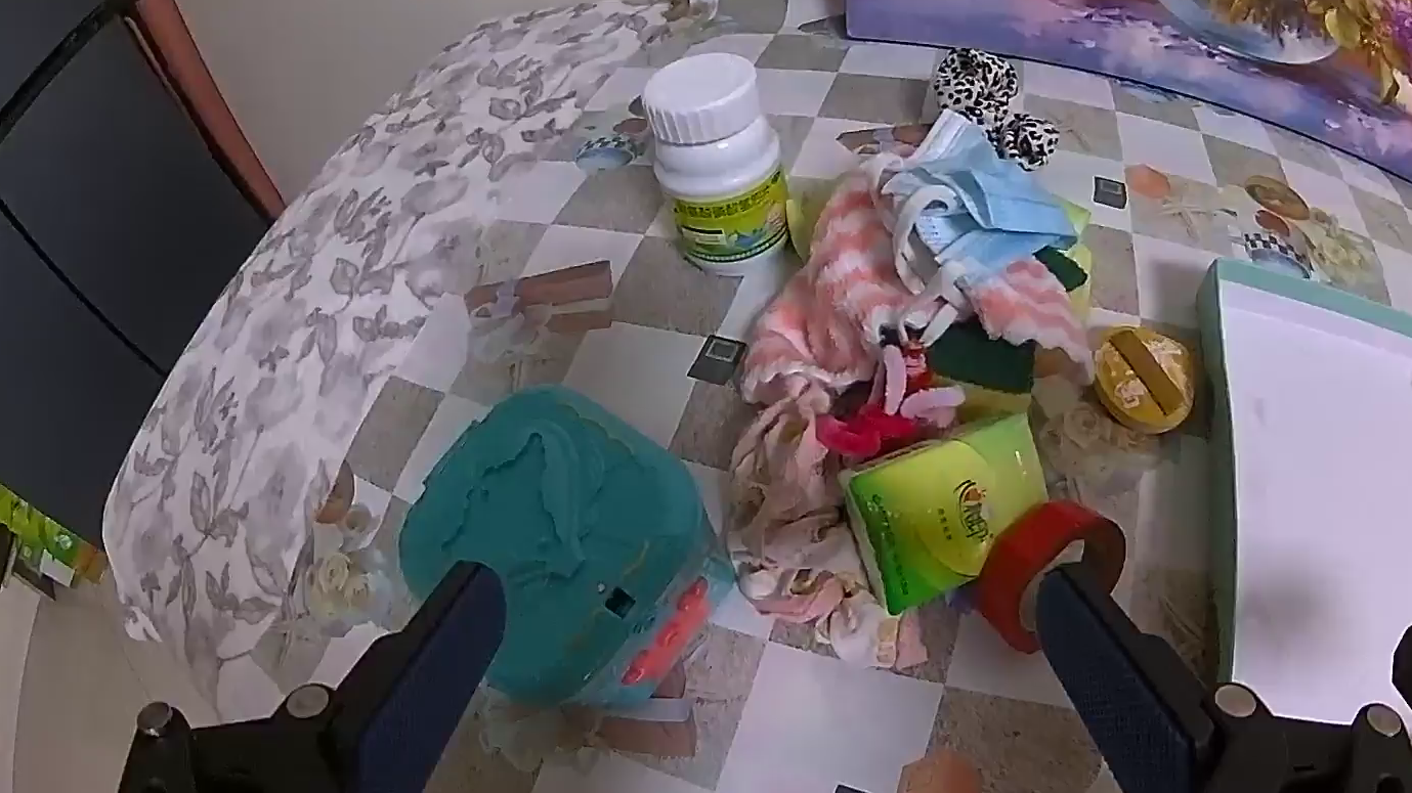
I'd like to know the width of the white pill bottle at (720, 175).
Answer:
5.7 centimetres
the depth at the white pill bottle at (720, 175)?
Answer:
26.0 centimetres
